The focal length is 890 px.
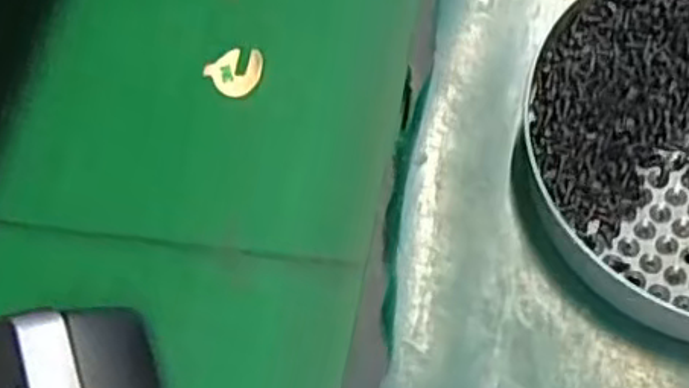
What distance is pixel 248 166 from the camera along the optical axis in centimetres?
27.9

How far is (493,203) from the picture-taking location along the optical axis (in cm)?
24.8

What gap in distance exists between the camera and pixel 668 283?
21.8 cm

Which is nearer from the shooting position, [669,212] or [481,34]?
[669,212]

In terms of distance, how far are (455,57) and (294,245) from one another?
0.07 m

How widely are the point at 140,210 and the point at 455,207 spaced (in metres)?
0.10

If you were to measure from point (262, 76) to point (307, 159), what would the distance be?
3.5cm

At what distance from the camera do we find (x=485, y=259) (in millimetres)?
243

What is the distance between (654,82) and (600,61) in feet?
0.05

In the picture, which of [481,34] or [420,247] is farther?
[481,34]

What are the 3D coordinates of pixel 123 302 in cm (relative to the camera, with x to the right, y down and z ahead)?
(-6.5, 3.2, 27.6)

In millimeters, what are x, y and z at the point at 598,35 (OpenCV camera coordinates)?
(73, -45, 246)

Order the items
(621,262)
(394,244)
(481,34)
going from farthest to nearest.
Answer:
(481,34)
(394,244)
(621,262)

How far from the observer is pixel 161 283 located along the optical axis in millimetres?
276

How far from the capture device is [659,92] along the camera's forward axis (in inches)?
9.25

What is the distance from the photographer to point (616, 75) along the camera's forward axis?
238 mm

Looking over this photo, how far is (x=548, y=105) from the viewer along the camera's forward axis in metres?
0.24

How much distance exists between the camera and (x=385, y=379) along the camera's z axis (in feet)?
0.76

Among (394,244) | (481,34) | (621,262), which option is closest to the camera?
(621,262)

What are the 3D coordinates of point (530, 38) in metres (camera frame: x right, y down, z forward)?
(0.057, -0.047, 0.265)

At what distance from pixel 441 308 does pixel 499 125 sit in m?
0.06

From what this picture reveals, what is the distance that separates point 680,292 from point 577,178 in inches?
1.55

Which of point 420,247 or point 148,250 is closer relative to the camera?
point 420,247
